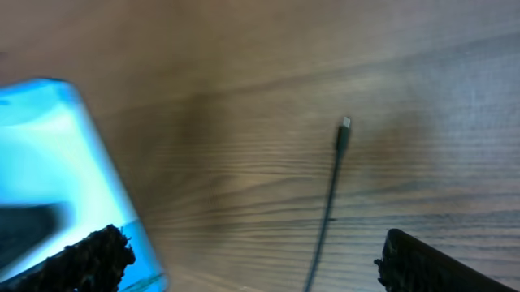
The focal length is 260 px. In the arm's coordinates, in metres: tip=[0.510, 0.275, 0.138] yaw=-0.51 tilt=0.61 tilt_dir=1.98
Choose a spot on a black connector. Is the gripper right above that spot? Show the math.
Black connector: at (344, 129)
Spot straight below the gripper: (341, 177)
Offset right in the image ≈ 0.002 m
Offset up in the image ≈ 0.040 m
Image right, in the arm's axes = (cos(yaw), sin(yaw)) = (cos(-0.51), sin(-0.51)) = (0.873, -0.488)
Image up, in the arm's axes = (-sin(yaw), cos(yaw)) = (0.488, 0.873)
Move = offset right × image right + offset up × image up = 0.002 × (0.873, -0.488) + 0.040 × (0.488, 0.873) = (0.021, 0.034) m
New position = tip + move = (0.510, 0.275) + (0.021, 0.034) = (0.531, 0.309) m
Distance to move = √(0.021² + 0.034²) = 0.040 m
Lined up (within 0.02 m)? 0.040 ≥ 0.02, so no
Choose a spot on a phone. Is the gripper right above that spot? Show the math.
Phone: at (60, 179)
Spot straight below the gripper: (341, 177)
Offset right in the image ≈ -0.123 m
Offset up in the image ≈ 0.011 m
Image right, in the arm's axes = (cos(yaw), sin(yaw)) = (cos(-0.51), sin(-0.51)) = (0.873, -0.488)
Image up, in the arm's axes = (-sin(yaw), cos(yaw)) = (0.488, 0.873)
Move = offset right × image right + offset up × image up = -0.123 × (0.873, -0.488) + 0.011 × (0.488, 0.873) = (-0.102, 0.070) m
New position = tip + move = (0.510, 0.275) + (-0.102, 0.070) = (0.408, 0.345) m
Distance to move = √((-0.102)² + 0.070²) = 0.124 m
Lined up (within 0.02 m)? 0.124 ≥ 0.02, so no
